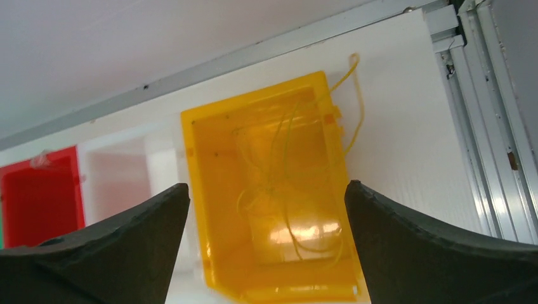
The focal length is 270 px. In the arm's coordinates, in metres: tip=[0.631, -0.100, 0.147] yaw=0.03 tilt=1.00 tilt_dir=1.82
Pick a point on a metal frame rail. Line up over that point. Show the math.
Metal frame rail: pixel (488, 127)
Going straight down, the gripper lands at: (308, 182)
Error right in the image: about 0.161 m
Error up in the image: about 0.051 m
Image right, in the arm's axes = (cos(yaw), sin(yaw)) = (cos(0.03), sin(0.03)) = (1.000, 0.030)
Image up, in the arm's axes = (-sin(yaw), cos(yaw)) = (-0.030, 1.000)
Move = error right * image right + error up * image up = 0.161 * (1.000, 0.030) + 0.051 * (-0.030, 1.000) = (0.159, 0.056) m
New position = tip + move = (0.631, -0.100) + (0.159, 0.056) = (0.790, -0.044) m
Distance to move = sqrt(0.159^2 + 0.056^2) = 0.169 m
Lined up before moving (within 0.02 m)? 0.169 >= 0.02, so no
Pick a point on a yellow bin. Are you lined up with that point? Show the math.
Yellow bin: pixel (216, 177)
Going straight down, the gripper lands at: (308, 182)
Error right in the image: about -0.070 m
Error up in the image: about 0.005 m
Image right, in the arm's axes = (cos(yaw), sin(yaw)) = (cos(0.03), sin(0.03)) = (1.000, 0.030)
Image up, in the arm's axes = (-sin(yaw), cos(yaw)) = (-0.030, 1.000)
Move = error right * image right + error up * image up = -0.070 * (1.000, 0.030) + 0.005 * (-0.030, 1.000) = (-0.070, 0.003) m
New position = tip + move = (0.631, -0.100) + (-0.070, 0.003) = (0.561, -0.097) m
Distance to move = sqrt((-0.070)^2 + 0.003^2) = 0.070 m
Lined up (within 0.02 m)? 0.070 >= 0.02, so no
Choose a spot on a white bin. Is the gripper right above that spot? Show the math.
White bin: pixel (120, 177)
Going straight down, the gripper lands at: (308, 182)
Error right in the image: about -0.193 m
Error up in the image: about 0.005 m
Image right, in the arm's axes = (cos(yaw), sin(yaw)) = (cos(0.03), sin(0.03)) = (1.000, 0.030)
Image up, in the arm's axes = (-sin(yaw), cos(yaw)) = (-0.030, 1.000)
Move = error right * image right + error up * image up = -0.193 * (1.000, 0.030) + 0.005 * (-0.030, 1.000) = (-0.193, -0.001) m
New position = tip + move = (0.631, -0.100) + (-0.193, -0.001) = (0.438, -0.101) m
Distance to move = sqrt((-0.193)^2 + (-0.001)^2) = 0.193 m
Lined up (within 0.02 m)? 0.193 >= 0.02, so no
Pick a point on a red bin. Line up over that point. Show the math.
Red bin: pixel (40, 196)
Going straight down, the gripper lands at: (308, 182)
Error right in the image: about -0.309 m
Error up in the image: about -0.018 m
Image right, in the arm's axes = (cos(yaw), sin(yaw)) = (cos(0.03), sin(0.03)) = (1.000, 0.030)
Image up, in the arm's axes = (-sin(yaw), cos(yaw)) = (-0.030, 1.000)
Move = error right * image right + error up * image up = -0.309 * (1.000, 0.030) + (-0.018) * (-0.030, 1.000) = (-0.308, -0.027) m
New position = tip + move = (0.631, -0.100) + (-0.308, -0.027) = (0.323, -0.127) m
Distance to move = sqrt((-0.308)^2 + (-0.027)^2) = 0.309 m
Lined up before moving (within 0.02 m)? 0.309 >= 0.02, so no
